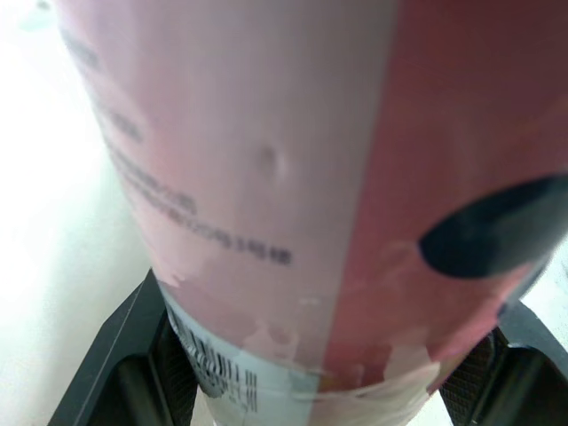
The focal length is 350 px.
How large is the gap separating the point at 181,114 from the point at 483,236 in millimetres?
43

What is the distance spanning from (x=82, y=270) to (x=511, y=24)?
15.0 centimetres

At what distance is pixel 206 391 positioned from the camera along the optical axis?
0.233ft

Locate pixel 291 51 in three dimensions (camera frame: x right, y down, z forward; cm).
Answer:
(0.1, -1.7, 3.6)

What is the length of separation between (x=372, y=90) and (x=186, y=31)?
0.068 ft

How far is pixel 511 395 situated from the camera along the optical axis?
61 millimetres

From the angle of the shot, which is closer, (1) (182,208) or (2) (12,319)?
(1) (182,208)

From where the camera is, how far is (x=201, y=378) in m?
0.068

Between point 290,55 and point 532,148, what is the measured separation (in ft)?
0.105

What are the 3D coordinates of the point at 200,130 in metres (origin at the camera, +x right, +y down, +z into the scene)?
(-0.010, -0.010, 0.041)

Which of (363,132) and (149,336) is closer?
(363,132)

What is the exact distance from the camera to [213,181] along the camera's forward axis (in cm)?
4.3

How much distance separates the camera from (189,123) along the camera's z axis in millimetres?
41

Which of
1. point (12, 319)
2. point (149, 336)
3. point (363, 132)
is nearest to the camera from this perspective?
point (363, 132)

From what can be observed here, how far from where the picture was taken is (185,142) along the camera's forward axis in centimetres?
4.2

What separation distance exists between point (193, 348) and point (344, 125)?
48mm

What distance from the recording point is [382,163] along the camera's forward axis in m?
0.040

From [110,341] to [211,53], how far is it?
52 millimetres

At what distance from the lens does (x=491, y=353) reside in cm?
6.1

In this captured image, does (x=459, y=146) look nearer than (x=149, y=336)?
Yes

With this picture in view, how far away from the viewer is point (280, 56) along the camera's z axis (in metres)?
0.036

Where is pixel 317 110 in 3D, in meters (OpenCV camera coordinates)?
(0.003, -0.011, 0.038)

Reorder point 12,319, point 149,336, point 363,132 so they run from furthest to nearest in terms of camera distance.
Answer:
1. point 12,319
2. point 149,336
3. point 363,132
